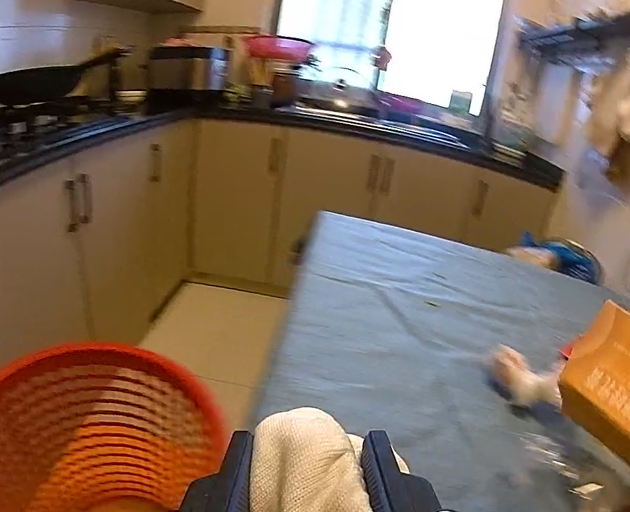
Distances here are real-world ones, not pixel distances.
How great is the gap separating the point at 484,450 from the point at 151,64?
1672 millimetres

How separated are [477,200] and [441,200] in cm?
14.3

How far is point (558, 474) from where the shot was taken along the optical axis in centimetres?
24.2

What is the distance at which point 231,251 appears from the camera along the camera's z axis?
1.736m

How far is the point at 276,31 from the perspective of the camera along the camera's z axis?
1.917 m

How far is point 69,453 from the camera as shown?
0.938 ft

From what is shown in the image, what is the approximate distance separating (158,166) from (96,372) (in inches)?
44.39

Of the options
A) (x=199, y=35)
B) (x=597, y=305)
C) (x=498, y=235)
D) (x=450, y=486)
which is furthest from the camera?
(x=199, y=35)

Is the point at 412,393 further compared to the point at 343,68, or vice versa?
the point at 343,68

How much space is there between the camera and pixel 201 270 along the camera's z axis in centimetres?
179.3

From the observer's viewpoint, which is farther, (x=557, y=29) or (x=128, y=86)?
(x=128, y=86)

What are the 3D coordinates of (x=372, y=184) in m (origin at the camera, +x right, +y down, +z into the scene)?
(0.217, -0.277, 1.549)

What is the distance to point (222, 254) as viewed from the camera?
5.742ft

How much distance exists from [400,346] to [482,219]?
4.354 ft

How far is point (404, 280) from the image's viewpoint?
0.491m

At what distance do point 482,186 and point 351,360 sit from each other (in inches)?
53.71

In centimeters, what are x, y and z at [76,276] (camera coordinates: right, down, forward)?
(-60.0, 2.7, 91.6)

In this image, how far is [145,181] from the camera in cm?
121.5

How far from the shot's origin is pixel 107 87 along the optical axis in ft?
4.726

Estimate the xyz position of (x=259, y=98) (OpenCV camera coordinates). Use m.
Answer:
(-0.207, -0.618, 1.514)

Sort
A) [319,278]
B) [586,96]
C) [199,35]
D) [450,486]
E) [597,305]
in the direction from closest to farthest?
[450,486]
[319,278]
[597,305]
[586,96]
[199,35]

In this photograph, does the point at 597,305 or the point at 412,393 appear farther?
the point at 597,305

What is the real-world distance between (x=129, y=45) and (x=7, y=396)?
200.2 cm
